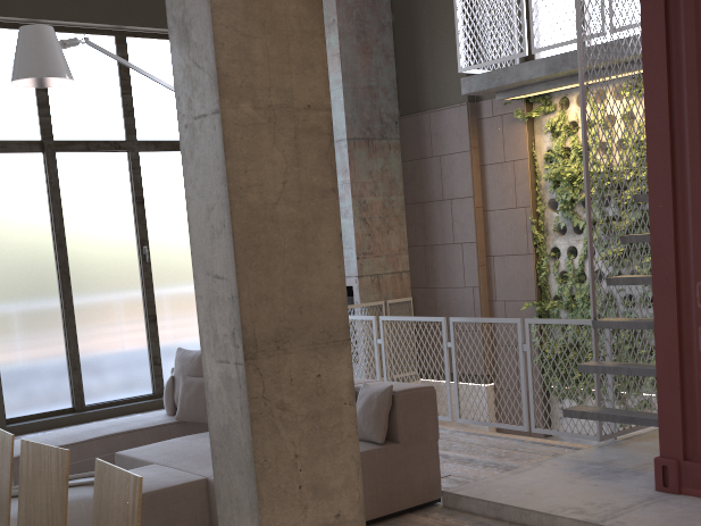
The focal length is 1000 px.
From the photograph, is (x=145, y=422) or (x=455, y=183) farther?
(x=455, y=183)

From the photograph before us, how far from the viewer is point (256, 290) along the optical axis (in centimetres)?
389

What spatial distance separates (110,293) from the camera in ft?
37.1

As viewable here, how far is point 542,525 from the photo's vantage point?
562 centimetres

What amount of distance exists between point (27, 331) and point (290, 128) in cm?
753

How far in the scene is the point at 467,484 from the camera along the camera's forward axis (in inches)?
252

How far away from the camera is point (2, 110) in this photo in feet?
35.0

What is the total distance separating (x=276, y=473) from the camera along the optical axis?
3913 millimetres

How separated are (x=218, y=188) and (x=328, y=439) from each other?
3.64ft

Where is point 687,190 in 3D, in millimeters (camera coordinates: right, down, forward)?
(1904, -407, 5642)

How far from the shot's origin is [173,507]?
5604mm

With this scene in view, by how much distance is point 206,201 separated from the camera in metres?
3.97

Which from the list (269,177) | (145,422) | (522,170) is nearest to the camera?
(269,177)

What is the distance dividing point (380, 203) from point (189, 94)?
7.89 metres

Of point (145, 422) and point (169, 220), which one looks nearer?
point (145, 422)

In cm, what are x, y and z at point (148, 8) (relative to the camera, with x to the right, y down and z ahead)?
(-225, -281, 1152)

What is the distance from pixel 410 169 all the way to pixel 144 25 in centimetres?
340

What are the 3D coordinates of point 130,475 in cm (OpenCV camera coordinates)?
(-58, 56, 260)

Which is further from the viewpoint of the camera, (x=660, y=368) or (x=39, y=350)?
(x=39, y=350)

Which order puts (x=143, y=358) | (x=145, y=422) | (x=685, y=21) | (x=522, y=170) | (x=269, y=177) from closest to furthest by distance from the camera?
(x=269, y=177) → (x=685, y=21) → (x=145, y=422) → (x=522, y=170) → (x=143, y=358)

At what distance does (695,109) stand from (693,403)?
5.46 feet

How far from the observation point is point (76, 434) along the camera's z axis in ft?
24.6

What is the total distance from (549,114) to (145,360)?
5.27m
